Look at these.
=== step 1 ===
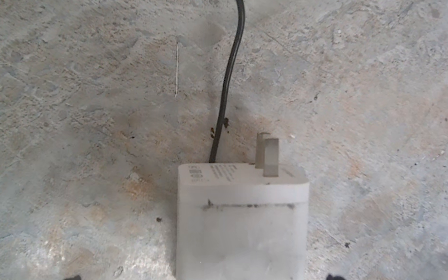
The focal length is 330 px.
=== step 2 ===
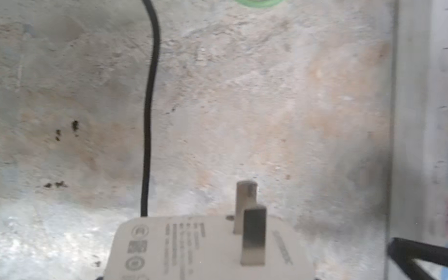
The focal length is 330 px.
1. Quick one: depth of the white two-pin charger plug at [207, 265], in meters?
0.083 m
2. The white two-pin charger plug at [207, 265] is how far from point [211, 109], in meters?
0.113 m
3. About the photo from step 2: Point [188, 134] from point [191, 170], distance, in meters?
0.020 m
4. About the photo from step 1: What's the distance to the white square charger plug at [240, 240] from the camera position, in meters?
0.133 m
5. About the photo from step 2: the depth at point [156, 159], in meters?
0.174 m
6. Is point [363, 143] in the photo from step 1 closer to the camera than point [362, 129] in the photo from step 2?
yes
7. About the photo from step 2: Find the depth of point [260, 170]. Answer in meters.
0.215 m
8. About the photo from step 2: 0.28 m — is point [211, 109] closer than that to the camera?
yes
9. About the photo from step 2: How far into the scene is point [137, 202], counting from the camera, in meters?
0.174 m
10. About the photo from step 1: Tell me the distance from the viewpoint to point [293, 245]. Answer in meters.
0.137 m
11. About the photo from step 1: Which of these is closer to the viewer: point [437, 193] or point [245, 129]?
point [245, 129]
